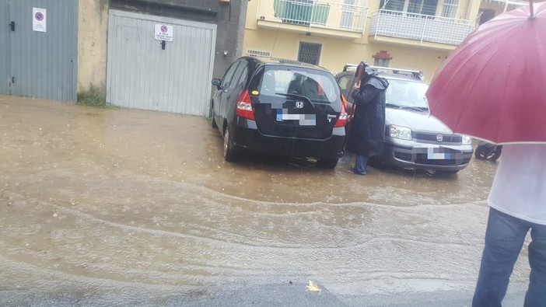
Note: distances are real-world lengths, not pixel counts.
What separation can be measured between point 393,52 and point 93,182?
18.0m

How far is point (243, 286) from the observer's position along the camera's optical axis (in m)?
3.35

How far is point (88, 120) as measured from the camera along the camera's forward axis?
8.43 m

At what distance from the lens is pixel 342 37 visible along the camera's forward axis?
1948cm

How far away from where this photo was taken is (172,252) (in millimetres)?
3746

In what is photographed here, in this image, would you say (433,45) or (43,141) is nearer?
(43,141)

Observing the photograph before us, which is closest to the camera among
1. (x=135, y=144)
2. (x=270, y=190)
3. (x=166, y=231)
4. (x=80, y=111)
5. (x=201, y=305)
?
(x=201, y=305)

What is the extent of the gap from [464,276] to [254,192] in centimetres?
264

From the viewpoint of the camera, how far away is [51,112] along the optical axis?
343 inches

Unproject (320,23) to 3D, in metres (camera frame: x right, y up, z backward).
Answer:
(2.09, 5.68, -18.56)

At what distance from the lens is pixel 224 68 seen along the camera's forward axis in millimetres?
10164

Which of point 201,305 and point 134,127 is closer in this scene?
point 201,305

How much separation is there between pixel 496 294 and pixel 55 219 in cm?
378

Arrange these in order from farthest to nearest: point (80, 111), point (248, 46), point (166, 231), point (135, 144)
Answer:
point (248, 46) → point (80, 111) → point (135, 144) → point (166, 231)

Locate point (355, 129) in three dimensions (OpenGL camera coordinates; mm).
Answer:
(1324, 389, -6848)

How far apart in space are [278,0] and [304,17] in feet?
4.40

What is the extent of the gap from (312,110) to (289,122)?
1.20 ft

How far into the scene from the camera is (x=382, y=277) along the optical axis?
12.3 feet

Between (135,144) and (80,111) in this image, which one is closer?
(135,144)

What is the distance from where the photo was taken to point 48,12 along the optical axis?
940cm

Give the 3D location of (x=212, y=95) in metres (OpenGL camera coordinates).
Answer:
(-1.47, 1.42, -10.33)

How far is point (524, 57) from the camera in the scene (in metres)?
2.18

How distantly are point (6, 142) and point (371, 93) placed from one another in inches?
217
